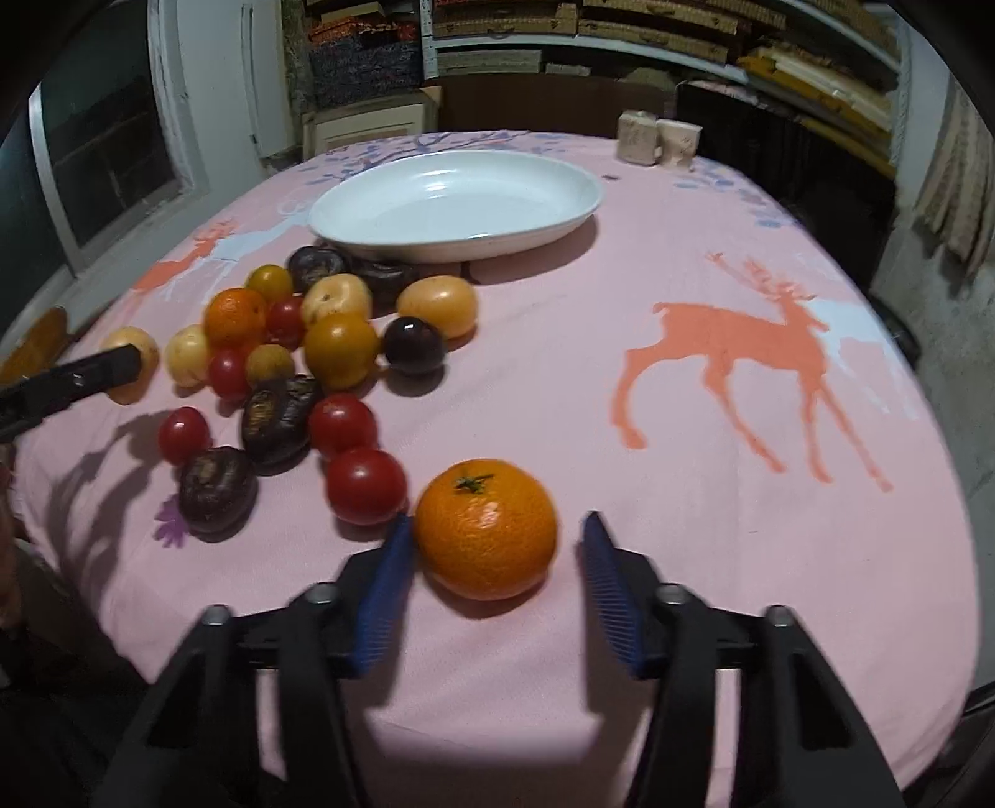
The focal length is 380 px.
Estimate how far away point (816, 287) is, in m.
0.250
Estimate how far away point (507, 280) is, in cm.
24.0
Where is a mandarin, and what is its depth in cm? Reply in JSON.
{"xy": [485, 529], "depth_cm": 10.0}
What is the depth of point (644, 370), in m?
0.186
